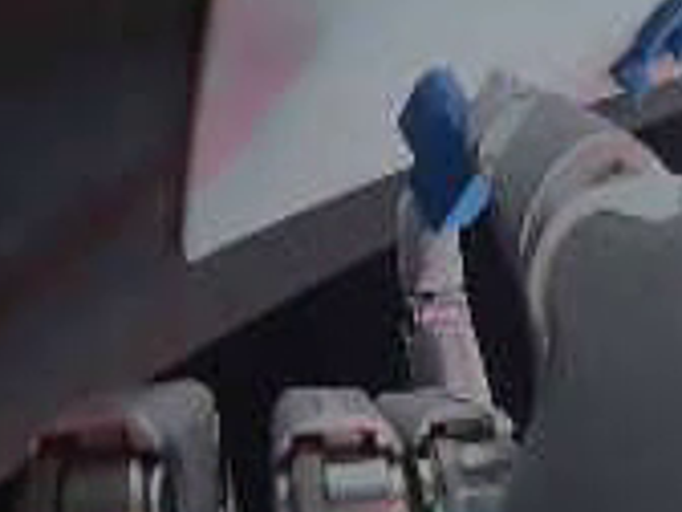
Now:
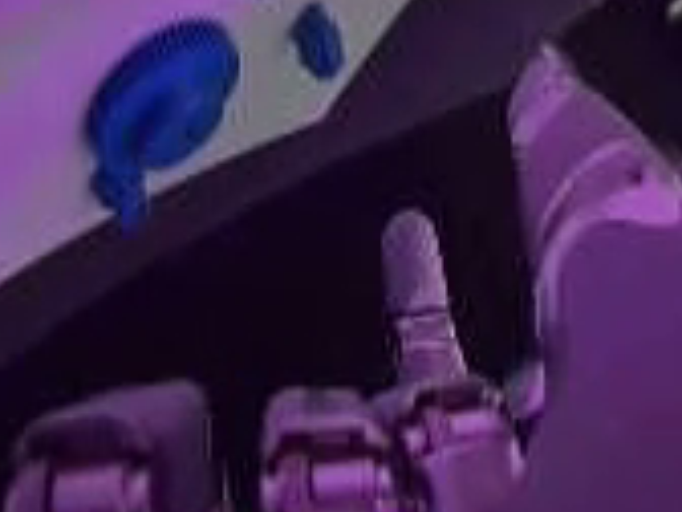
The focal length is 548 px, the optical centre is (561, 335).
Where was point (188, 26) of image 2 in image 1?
out of view
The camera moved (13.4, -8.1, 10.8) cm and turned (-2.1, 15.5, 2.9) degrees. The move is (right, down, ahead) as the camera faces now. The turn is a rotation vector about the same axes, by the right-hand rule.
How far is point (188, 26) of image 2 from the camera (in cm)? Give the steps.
In image 1: out of view, so can't triangulate
Depth ≈ 15.0 cm
